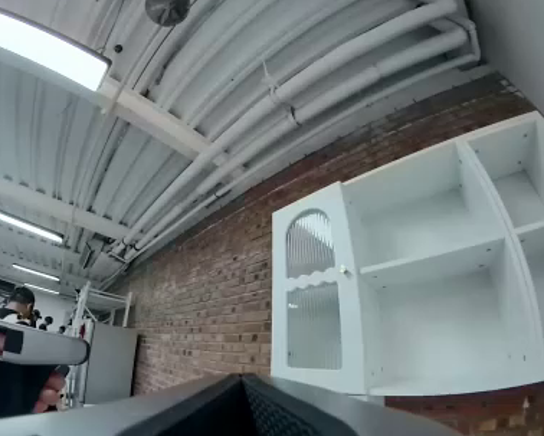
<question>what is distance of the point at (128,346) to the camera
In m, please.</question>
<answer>1.701 meters</answer>
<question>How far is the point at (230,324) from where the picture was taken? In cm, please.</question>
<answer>116.7 centimeters</answer>
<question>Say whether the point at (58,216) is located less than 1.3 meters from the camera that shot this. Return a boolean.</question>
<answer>False</answer>
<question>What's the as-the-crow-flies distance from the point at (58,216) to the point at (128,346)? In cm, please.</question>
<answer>192.1 centimeters</answer>
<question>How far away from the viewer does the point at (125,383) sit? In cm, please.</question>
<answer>147.1 centimeters</answer>
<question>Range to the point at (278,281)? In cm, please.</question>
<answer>72.0 centimeters</answer>
